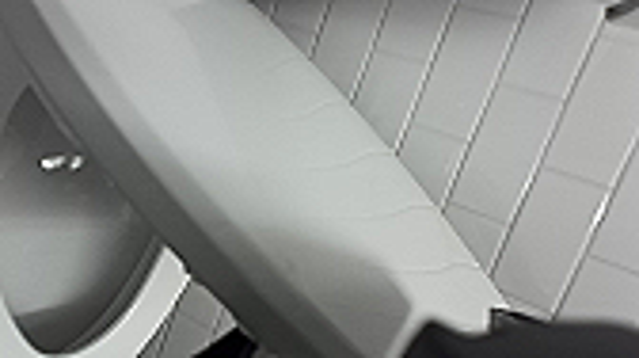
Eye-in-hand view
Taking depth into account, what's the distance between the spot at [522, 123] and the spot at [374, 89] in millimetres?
203 mm

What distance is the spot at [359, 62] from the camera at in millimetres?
513 mm

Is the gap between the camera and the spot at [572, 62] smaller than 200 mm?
no

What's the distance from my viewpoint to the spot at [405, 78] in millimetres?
491 mm

